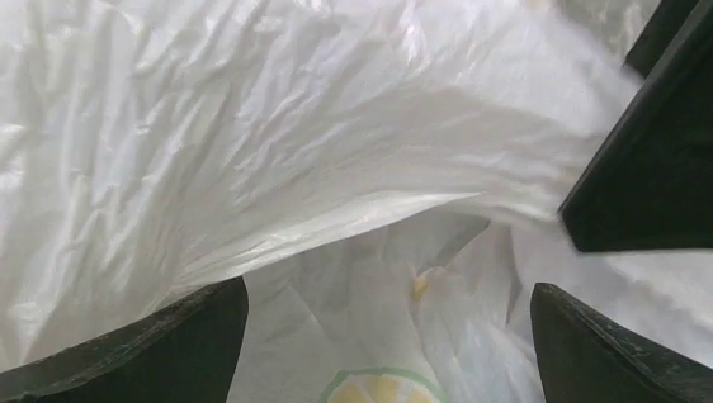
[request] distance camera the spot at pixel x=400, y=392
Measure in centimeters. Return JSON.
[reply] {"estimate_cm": 25.5}
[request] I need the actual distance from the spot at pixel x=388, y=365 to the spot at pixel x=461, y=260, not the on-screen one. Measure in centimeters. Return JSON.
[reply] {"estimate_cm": 6.7}
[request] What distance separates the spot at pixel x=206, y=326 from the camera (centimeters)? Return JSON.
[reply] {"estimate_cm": 12.3}
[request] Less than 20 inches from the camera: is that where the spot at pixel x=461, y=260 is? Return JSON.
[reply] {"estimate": true}
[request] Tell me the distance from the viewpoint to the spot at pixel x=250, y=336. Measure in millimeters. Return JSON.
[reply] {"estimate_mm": 244}
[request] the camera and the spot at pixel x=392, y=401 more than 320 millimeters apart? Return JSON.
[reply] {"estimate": false}
